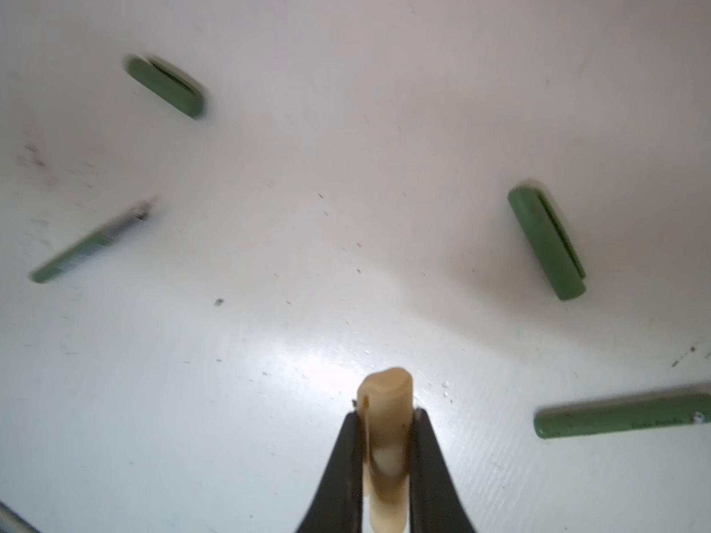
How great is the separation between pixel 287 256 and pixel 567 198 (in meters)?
0.16

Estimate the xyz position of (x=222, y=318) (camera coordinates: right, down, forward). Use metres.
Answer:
(-0.087, 0.032, 0.211)

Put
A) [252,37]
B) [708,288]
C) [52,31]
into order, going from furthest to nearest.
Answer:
[52,31]
[252,37]
[708,288]

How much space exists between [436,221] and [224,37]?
0.573ft

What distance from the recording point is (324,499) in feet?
0.22

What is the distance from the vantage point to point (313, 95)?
18.1cm

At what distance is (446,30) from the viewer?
15.6cm

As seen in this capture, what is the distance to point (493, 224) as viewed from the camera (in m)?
0.15

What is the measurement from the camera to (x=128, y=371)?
23.9cm

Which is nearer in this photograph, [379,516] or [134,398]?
[379,516]

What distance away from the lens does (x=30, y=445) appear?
274 millimetres

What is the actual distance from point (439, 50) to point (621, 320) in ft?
0.54

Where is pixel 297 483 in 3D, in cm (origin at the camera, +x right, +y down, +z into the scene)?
(-3.7, 13.2, 20.3)

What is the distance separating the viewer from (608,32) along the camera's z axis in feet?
0.44

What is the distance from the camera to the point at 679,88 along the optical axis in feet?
0.41

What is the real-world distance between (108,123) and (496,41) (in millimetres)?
261
